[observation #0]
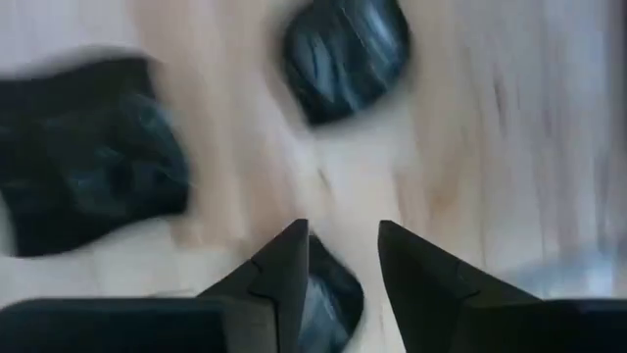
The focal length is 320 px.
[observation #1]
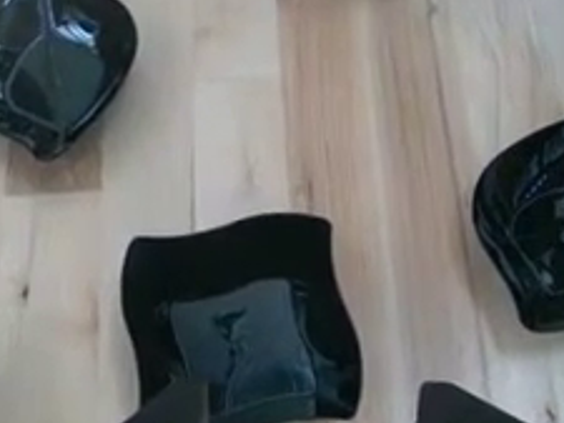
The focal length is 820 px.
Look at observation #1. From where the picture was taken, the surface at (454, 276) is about 362 millimeters away.
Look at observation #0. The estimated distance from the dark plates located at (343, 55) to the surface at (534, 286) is 253 millimeters.
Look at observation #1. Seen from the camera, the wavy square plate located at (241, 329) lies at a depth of 329 millimeters.
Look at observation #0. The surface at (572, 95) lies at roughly 269 millimeters from the camera.
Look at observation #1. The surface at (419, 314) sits 354 millimeters from the camera.
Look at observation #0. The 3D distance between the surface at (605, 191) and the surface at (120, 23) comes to 402 millimeters.
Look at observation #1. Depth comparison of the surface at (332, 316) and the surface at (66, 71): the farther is the surface at (66, 71).
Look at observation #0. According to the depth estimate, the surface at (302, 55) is 183 millimeters from the camera.
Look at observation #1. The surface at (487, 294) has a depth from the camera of 358 millimeters.
